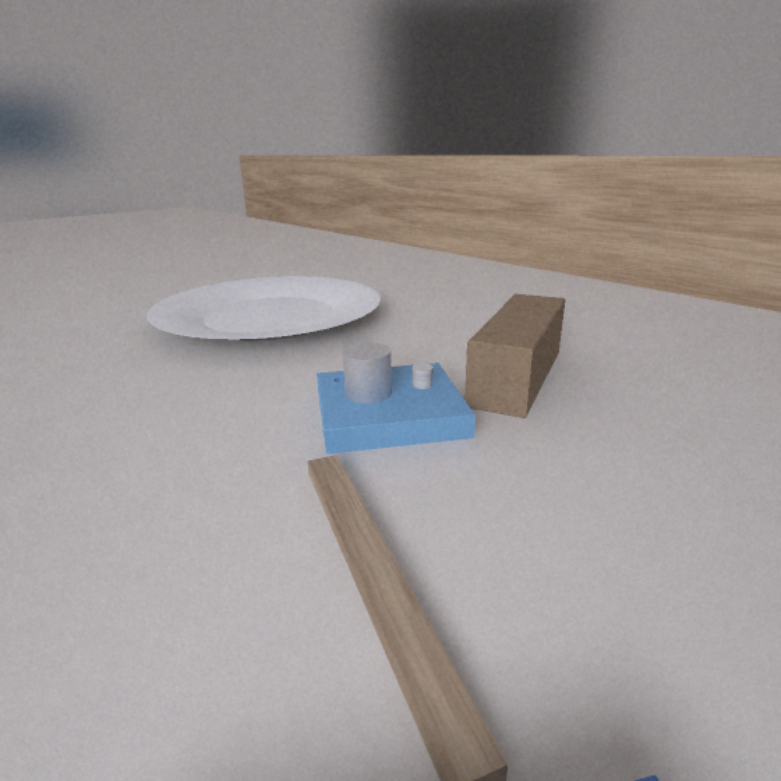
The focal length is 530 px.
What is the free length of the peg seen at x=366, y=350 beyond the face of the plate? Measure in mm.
24
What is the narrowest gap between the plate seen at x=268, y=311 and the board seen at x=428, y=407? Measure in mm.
68
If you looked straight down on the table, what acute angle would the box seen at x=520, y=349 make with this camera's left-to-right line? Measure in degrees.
65
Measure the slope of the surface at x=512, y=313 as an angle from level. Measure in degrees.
0
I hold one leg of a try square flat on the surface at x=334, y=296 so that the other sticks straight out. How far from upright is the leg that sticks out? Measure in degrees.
20
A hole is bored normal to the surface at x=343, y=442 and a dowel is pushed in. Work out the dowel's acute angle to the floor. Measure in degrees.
0
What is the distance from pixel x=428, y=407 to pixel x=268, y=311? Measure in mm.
238
